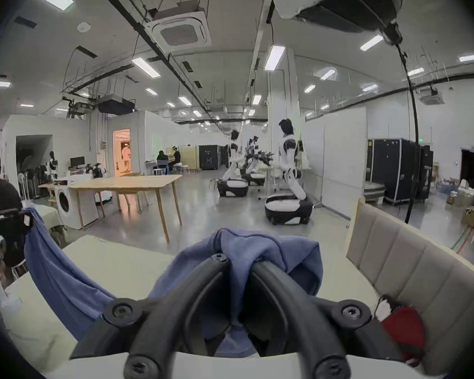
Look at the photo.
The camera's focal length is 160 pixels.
how far away is the surface at [99, 206] from the surface at [192, 54]
Report lengths in centimeters. No need to be exact. Answer in a sentence.
Answer: My estimate is 608 centimetres.
What's the camera depth reading for the surface at [330, 225] in centimeters? No need to be exact. Answer in a sentence.
Answer: It's roughly 209 centimetres from the lens.
Find which of the surface at [355, 182] and the surface at [226, 39] lies farther from the camera. Answer in a sentence.
Answer: The more distant is the surface at [226, 39].
the depth at the surface at [192, 54] in centimeters? No need to be exact. Answer in a sentence.
Answer: It's about 459 centimetres away.
need distance the surface at [226, 39] to the surface at [330, 225]
Report lengths in centimeters. No need to be exact. Tell me briefly.
Answer: Looks like 606 centimetres.
Which is closer: the surface at [342, 215], the surface at [312, 132]? Answer in a sentence.
Answer: That's the surface at [342, 215].
camera to the surface at [99, 206] distance pls
Report lengths in centimeters. No need to be exact. Tell me briefly.
Answer: Close to 268 centimetres.
How far apart are the surface at [342, 215] and the surface at [312, 132] in real space, point to point in centimeters? No need to be exact. Tell me briefly.
Answer: Just about 179 centimetres.
